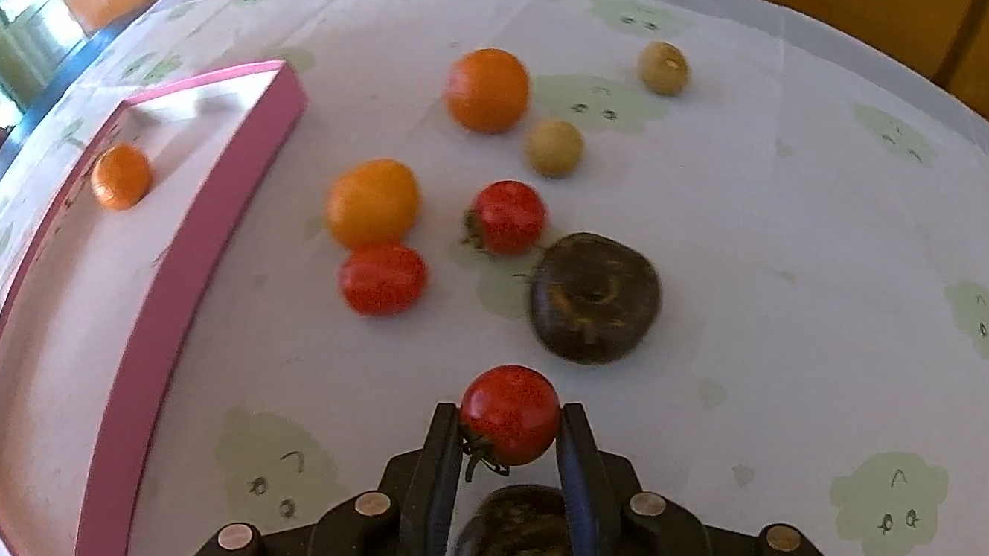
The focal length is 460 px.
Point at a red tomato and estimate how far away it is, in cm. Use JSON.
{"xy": [383, 280], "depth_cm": 15.1}
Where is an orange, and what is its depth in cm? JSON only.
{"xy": [487, 92], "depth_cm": 17.9}
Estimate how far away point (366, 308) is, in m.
0.155
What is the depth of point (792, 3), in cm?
25.5
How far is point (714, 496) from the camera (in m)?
0.126
